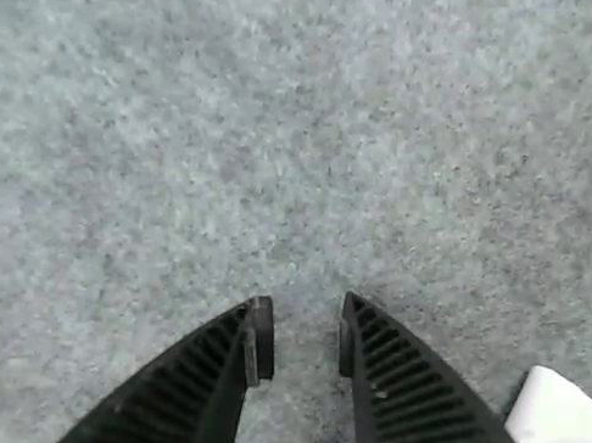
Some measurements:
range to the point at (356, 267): 0.13 meters
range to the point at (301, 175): 0.13 meters
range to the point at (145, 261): 0.13 meters
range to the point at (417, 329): 0.13 meters
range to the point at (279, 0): 0.12 meters
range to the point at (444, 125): 0.13 meters
